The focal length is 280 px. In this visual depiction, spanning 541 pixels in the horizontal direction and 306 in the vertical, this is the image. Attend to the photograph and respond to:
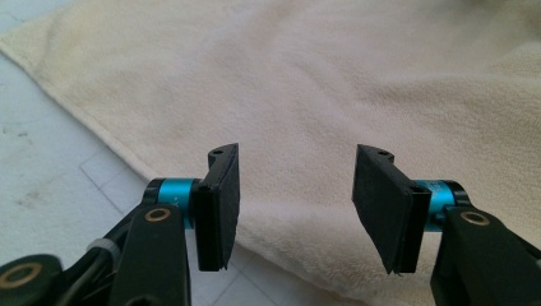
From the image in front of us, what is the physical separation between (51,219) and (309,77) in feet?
0.630

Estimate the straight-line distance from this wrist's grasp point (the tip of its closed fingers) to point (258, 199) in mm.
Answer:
51

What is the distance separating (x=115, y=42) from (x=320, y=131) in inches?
7.92

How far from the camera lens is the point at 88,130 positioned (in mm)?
187

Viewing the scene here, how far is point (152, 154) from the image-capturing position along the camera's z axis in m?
0.175

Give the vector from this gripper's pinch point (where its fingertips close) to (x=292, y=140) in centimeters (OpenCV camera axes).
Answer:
(0.5, -1.6, 6.9)

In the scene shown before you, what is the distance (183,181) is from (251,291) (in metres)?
0.076

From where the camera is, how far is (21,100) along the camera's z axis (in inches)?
8.02

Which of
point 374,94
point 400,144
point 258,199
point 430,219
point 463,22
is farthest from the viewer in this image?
point 463,22

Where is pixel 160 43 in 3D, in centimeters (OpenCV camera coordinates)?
(-9.8, -9.7, 24.5)

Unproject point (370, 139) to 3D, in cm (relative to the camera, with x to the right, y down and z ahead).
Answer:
(6.6, -0.9, 18.3)

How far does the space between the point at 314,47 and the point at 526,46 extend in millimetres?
180

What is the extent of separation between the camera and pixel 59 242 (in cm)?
14.3

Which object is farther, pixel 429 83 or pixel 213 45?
pixel 213 45

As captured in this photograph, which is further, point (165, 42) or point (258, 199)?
point (165, 42)

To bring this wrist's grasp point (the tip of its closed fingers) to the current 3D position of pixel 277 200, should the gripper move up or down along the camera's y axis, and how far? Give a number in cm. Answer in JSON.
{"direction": "down", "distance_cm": 2.0}

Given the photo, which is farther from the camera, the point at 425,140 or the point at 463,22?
the point at 463,22

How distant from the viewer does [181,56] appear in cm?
23.4

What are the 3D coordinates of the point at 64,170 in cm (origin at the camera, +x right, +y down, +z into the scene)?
(-12.6, 1.0, 16.8)

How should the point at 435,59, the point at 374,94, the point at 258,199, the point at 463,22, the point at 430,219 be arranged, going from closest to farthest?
the point at 430,219
the point at 258,199
the point at 374,94
the point at 435,59
the point at 463,22

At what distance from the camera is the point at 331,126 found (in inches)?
7.47

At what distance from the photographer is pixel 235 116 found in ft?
0.638

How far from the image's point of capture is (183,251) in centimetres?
5.7

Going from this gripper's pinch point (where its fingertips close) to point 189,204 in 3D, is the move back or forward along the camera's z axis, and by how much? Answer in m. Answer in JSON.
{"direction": "back", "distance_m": 0.036}

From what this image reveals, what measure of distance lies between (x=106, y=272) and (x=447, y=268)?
0.081 metres

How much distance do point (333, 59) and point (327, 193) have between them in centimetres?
12.8

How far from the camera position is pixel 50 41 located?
0.248 meters
